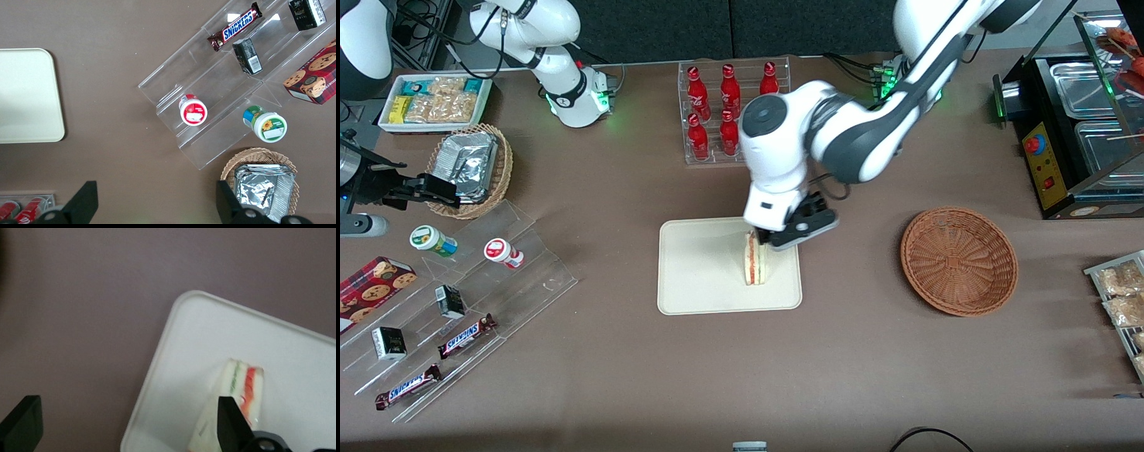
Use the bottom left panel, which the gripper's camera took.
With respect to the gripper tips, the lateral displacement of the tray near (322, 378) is 23.3 centimeters right.
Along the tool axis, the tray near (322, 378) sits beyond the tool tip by 21.6 centimeters.
